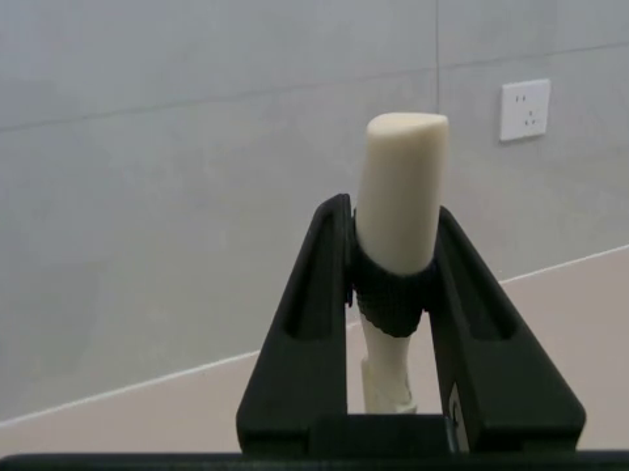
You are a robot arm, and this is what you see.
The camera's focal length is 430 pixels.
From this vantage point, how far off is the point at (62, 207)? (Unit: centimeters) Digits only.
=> 54.0
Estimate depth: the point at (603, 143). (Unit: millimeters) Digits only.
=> 727
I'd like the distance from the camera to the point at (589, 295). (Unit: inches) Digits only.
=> 26.6
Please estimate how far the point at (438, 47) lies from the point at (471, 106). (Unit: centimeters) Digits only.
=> 10.5
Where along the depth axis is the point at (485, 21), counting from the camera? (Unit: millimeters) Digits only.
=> 584
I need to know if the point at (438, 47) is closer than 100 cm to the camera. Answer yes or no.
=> yes
